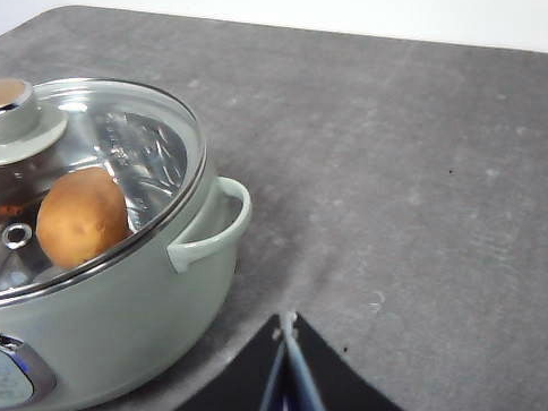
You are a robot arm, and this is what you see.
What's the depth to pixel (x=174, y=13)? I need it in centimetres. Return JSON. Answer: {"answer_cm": 90.9}
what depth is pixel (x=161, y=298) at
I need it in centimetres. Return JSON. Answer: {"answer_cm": 32.4}
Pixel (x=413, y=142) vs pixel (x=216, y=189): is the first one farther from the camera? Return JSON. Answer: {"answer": true}
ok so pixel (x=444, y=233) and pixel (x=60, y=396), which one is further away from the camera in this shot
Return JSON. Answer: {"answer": "pixel (x=444, y=233)"}
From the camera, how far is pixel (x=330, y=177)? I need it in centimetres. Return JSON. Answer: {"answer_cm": 53.4}
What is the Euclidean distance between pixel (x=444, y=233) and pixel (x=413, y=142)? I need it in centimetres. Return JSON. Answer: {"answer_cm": 14.4}
